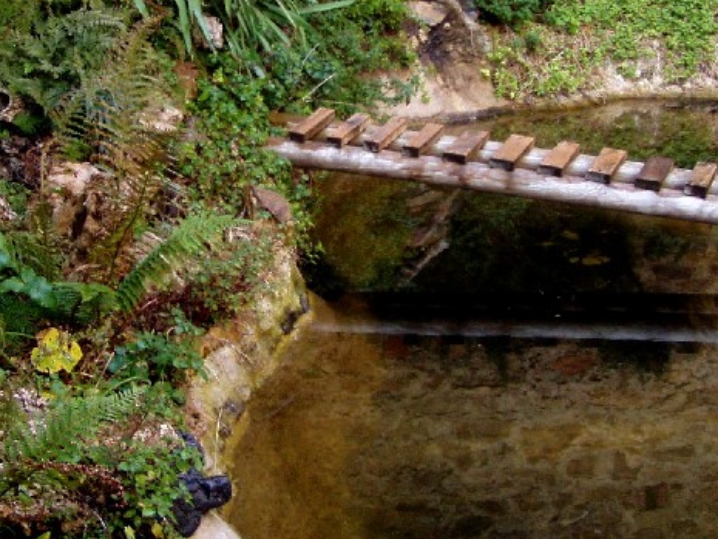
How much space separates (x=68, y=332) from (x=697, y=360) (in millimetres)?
3014

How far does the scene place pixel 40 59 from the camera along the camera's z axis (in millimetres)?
5243

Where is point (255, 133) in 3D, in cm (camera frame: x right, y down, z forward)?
(-61, -80, 598)

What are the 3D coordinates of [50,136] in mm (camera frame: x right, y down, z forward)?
(-1574, -676, 5153)

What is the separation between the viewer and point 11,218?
4522 mm

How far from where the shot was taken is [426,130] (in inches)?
233

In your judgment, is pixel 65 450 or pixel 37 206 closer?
pixel 65 450

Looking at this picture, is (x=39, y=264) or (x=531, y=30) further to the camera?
(x=531, y=30)

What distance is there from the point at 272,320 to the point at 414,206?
172cm

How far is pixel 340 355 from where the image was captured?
514 cm

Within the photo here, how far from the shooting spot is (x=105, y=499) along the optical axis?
11.8 feet

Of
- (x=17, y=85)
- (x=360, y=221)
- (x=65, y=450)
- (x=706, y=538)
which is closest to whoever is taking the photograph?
(x=65, y=450)

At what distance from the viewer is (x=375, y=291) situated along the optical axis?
5677 millimetres

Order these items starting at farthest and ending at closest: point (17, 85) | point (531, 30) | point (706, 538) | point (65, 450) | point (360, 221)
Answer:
point (531, 30)
point (360, 221)
point (17, 85)
point (706, 538)
point (65, 450)

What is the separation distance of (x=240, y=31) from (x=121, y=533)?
152 inches

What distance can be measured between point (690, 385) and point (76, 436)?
300cm

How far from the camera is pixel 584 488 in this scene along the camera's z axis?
4349mm

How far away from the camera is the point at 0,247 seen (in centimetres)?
404

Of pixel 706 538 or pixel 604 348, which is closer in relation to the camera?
pixel 706 538

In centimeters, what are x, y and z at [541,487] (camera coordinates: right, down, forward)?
(75, 90, 435)

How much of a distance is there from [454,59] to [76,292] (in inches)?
173

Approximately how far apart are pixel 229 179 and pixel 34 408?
220 cm

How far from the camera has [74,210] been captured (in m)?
4.67
